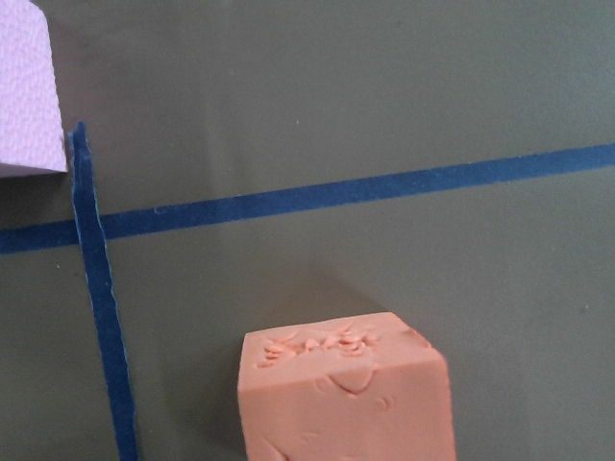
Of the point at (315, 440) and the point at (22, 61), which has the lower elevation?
the point at (22, 61)

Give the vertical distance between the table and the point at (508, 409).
about 0.0 cm

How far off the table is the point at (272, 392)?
about 5.9 cm

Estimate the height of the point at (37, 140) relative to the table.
about 2.1 cm

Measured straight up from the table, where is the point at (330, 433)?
about 5.9 cm

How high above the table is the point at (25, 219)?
about 0.0 cm

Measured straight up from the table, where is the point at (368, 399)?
about 5.9 cm

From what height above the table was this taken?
about 18.1 cm

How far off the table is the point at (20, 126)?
about 2.9 cm

